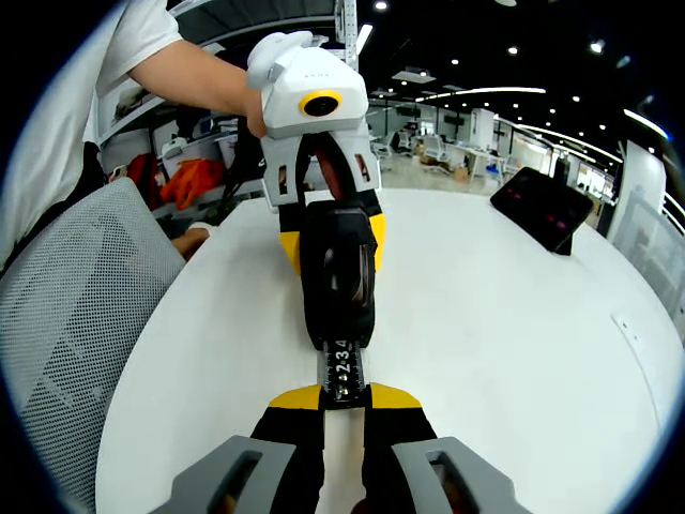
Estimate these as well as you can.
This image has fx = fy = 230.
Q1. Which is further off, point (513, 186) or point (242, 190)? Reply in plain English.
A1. Point (242, 190) is further.

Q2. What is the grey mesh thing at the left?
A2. It looks like the mesh back of a chair.

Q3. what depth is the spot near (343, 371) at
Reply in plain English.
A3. Close to 121 mm.

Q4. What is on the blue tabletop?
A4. The tabletop is actually white, and on it is a black tablet-like screen on a stand.

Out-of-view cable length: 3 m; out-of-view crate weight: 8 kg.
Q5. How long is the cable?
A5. The cable is 3 m long.

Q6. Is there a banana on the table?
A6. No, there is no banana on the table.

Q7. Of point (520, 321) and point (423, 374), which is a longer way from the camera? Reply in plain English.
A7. Point (520, 321) is more distant.

